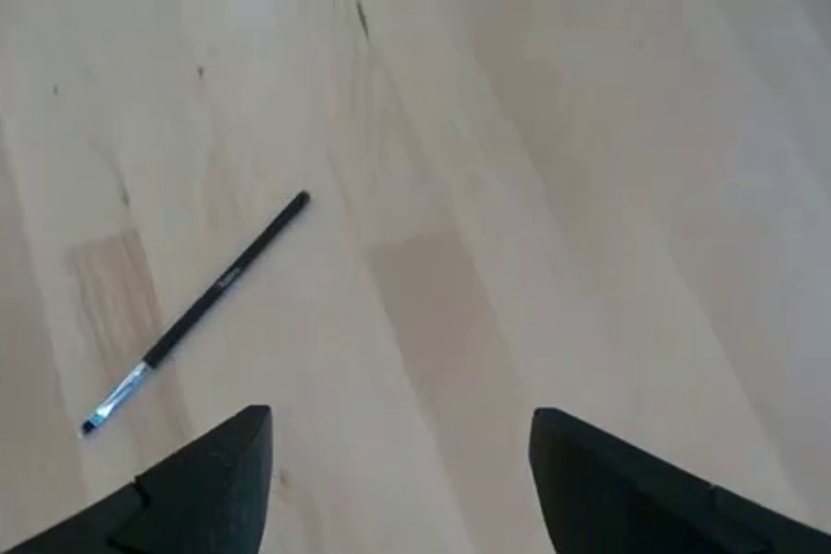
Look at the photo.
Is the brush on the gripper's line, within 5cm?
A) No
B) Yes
A) No
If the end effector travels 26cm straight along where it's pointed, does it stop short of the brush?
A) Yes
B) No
B) No
